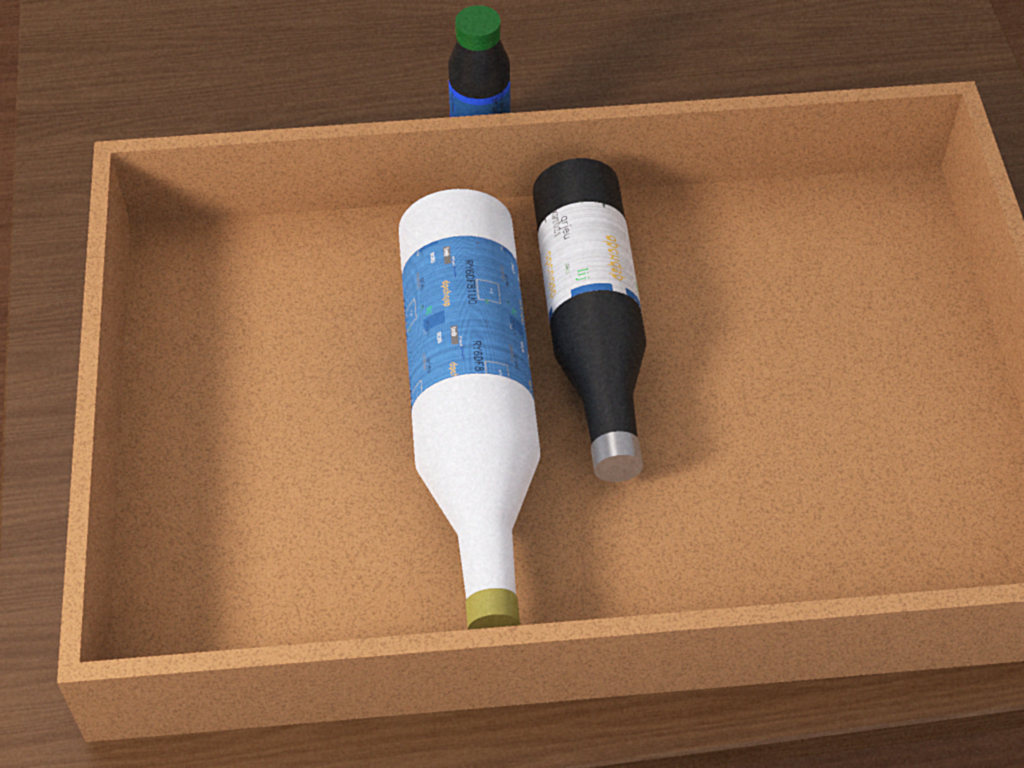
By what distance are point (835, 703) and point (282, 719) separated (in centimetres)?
31.7

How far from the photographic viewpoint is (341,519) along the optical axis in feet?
3.50

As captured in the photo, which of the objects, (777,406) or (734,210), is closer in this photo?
(777,406)

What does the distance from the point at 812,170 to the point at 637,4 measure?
0.715ft

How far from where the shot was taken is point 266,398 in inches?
44.14

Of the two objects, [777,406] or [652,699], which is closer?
[652,699]

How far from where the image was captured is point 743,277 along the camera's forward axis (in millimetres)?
1179

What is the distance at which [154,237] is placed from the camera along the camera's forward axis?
3.945ft

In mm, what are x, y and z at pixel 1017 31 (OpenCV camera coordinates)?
(654, -456, 2234)

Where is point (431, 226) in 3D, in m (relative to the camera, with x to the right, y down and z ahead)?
(-0.052, -0.101, 1.112)

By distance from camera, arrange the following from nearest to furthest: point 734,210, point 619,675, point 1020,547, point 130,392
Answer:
1. point 619,675
2. point 1020,547
3. point 130,392
4. point 734,210

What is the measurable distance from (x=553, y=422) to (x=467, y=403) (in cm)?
10.0

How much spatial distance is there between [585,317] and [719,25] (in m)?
0.36

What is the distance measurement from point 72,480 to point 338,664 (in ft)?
0.65

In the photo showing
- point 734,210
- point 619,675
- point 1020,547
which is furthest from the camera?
point 734,210

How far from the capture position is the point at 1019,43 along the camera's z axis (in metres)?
2.22

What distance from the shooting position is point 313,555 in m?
1.05

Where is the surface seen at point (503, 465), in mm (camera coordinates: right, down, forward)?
(-5, 48, 1015)

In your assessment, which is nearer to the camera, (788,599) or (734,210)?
(788,599)

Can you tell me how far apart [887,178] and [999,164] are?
0.11 m

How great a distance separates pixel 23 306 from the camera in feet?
3.84

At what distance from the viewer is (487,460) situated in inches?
39.85

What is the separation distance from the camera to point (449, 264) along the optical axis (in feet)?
3.57
